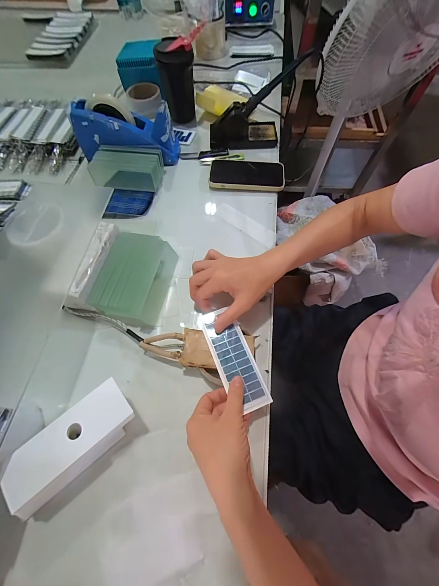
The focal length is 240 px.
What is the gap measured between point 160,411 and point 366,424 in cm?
30.1

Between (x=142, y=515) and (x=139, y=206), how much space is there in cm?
49.6

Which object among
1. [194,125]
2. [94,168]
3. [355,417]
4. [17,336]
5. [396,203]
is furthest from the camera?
[194,125]

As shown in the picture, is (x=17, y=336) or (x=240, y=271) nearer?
(x=240, y=271)

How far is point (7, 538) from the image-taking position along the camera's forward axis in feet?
0.924

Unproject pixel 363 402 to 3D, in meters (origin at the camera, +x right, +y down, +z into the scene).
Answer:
(0.215, 0.163, 0.354)

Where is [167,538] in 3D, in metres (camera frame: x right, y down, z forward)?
(-0.058, 0.272, 0.264)

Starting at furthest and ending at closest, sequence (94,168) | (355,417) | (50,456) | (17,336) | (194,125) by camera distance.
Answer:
1. (194,125)
2. (94,168)
3. (17,336)
4. (355,417)
5. (50,456)

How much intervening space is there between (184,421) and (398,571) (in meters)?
1.131

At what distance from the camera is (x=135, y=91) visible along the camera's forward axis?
0.602 m

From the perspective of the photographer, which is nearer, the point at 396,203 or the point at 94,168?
the point at 396,203

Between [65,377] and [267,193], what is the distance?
50.9 centimetres

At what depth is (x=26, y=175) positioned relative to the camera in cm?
55.9

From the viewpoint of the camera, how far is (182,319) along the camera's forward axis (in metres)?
0.395

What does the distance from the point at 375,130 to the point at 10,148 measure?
144.9 cm

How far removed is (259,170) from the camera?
1.782 feet

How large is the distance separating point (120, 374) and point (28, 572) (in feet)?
0.734

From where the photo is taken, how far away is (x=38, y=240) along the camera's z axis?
37.0 centimetres

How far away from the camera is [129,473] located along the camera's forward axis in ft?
0.983

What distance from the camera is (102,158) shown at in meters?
0.501

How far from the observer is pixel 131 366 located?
0.365m

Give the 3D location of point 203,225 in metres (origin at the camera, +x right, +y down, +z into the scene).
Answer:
(-0.033, -0.136, 0.483)

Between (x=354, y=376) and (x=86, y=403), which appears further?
(x=354, y=376)
